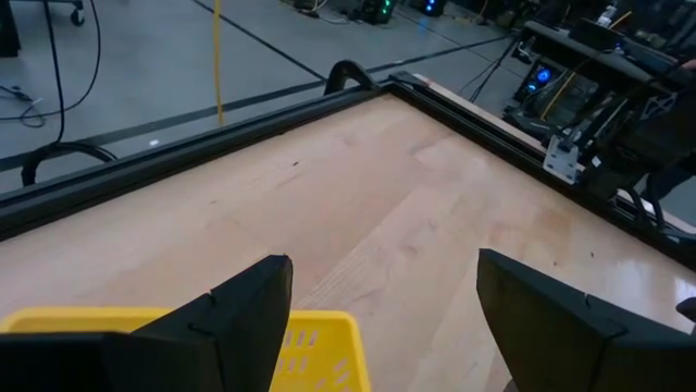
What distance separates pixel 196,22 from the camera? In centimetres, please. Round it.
276 cm.

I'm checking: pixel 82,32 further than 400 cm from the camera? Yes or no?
No.

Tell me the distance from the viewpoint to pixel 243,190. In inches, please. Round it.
13 in.

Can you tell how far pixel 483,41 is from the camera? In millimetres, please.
5143 mm.

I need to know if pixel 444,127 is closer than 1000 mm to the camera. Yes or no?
Yes.

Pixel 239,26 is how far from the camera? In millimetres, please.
2982 mm.

